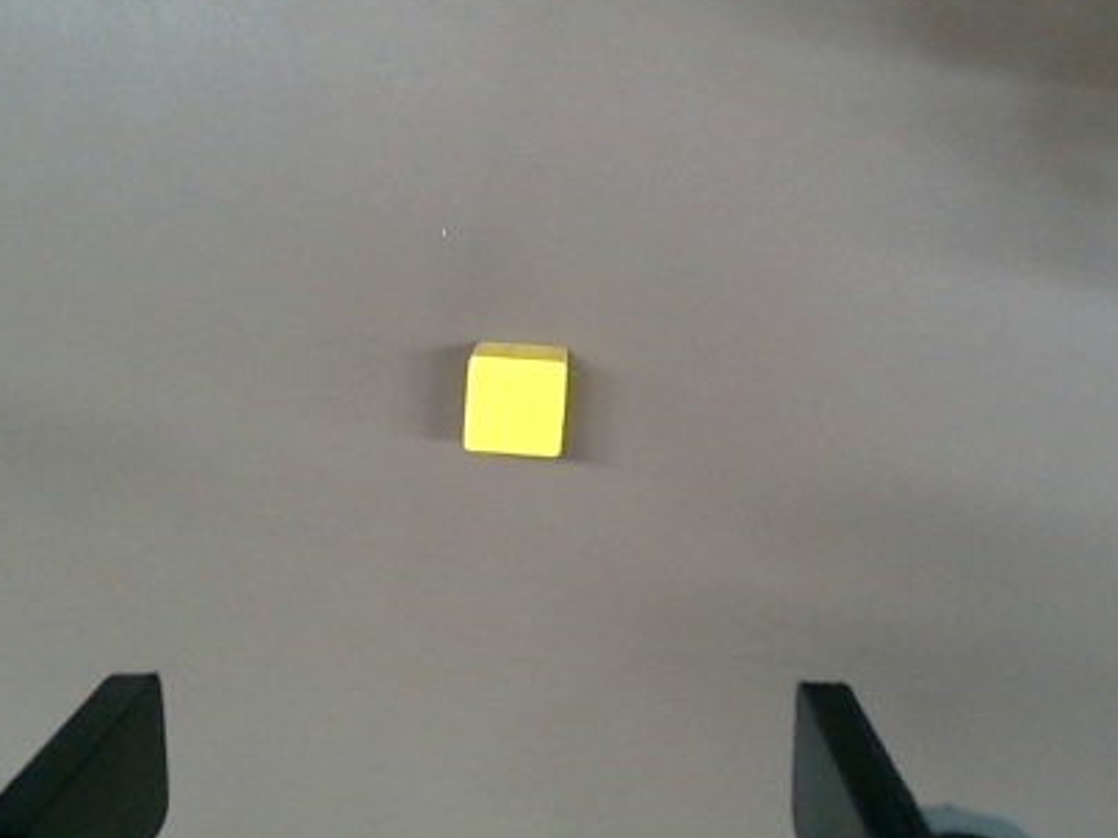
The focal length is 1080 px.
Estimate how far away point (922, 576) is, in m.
0.60
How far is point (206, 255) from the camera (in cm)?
58.5
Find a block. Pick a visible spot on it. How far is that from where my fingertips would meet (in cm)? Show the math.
Where the fingertips would meet: at (490, 709), depth: about 16.4 cm
Block: at (518, 402), depth: about 54.0 cm
Forward = object depth - fingertip depth = 54.0 - 16.4 = 37.6 cm
Right of the fingertips: about -1.0 cm
Down from the fingertips: about -1.8 cm
Straight-line distance = sqrt(forward^2 + right^2 + down^2) = sqrt(37.6^2 + (-1.0)^2 + (-1.8)^2) = 37.7 cm
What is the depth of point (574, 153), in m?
0.57
